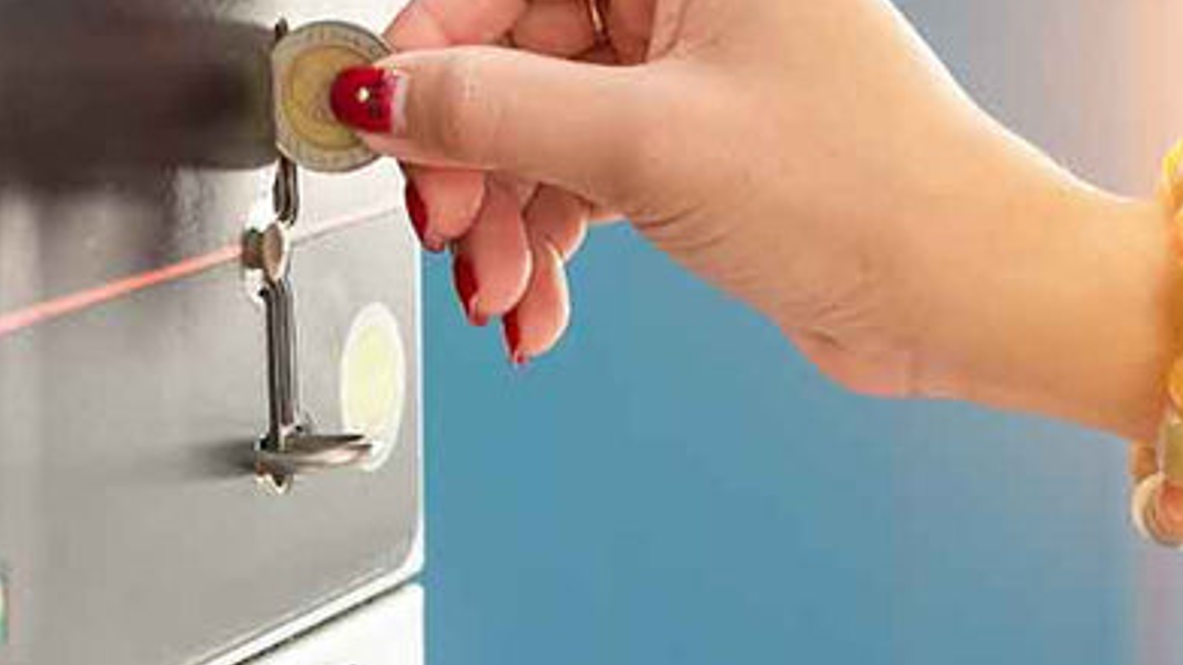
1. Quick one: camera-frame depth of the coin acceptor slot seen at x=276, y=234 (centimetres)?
approx. 84.5 cm
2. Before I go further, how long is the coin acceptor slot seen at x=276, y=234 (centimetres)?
approx. 7.7 cm
